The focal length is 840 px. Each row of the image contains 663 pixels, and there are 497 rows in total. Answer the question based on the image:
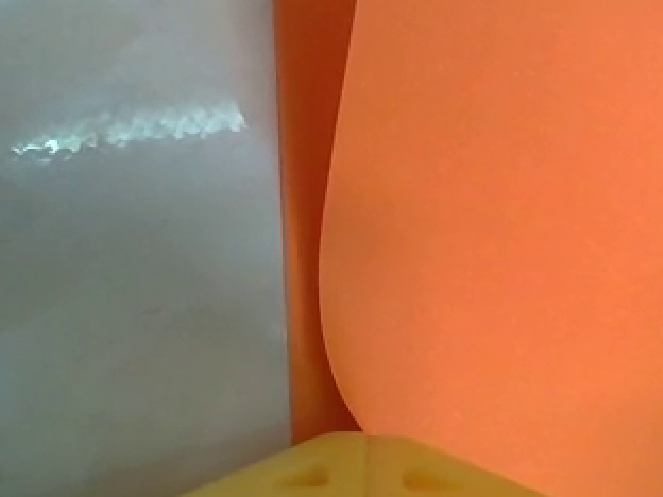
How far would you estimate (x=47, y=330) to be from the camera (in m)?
0.076

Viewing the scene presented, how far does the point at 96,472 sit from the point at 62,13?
0.042 meters

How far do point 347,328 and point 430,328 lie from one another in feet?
0.034

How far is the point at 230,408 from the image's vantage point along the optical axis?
8.8 centimetres

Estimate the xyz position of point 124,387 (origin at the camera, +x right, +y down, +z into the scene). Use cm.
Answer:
(-1.9, 1.3, 8.1)

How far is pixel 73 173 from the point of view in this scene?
0.247 feet

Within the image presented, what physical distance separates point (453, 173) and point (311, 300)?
0.072ft

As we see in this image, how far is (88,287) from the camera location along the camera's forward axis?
0.077 m

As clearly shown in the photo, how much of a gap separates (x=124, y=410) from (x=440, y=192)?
0.042 metres

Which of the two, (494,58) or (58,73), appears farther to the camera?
(494,58)

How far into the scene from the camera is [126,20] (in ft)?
0.250

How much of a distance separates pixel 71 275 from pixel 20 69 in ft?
0.061

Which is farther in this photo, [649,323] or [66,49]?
[649,323]

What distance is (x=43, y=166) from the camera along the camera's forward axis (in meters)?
0.074

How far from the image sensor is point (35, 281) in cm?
7.4

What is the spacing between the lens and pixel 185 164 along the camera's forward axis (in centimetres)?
8.2

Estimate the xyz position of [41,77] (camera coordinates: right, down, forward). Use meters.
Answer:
(-0.025, -0.015, 0.072)

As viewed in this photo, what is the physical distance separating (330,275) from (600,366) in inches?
1.55

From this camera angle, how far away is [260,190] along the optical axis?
0.087 metres

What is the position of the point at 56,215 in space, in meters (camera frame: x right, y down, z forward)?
(-0.024, -0.003, 0.075)

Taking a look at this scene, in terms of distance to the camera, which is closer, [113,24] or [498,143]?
[113,24]
